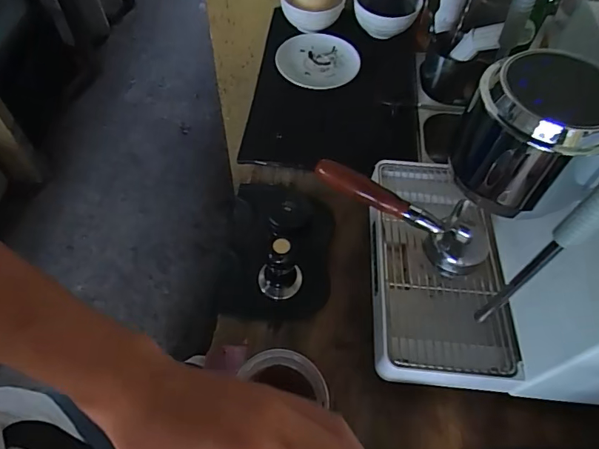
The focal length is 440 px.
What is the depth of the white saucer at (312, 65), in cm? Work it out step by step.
Opposite edges: (274, 61), (360, 61)
Real size ≈ 16.2 cm
Size in pixels = 360 − 274 = 86 px
Depth = focal length × real size / size in pixels = 440 × 16.2 / 86 = 82.9 cm
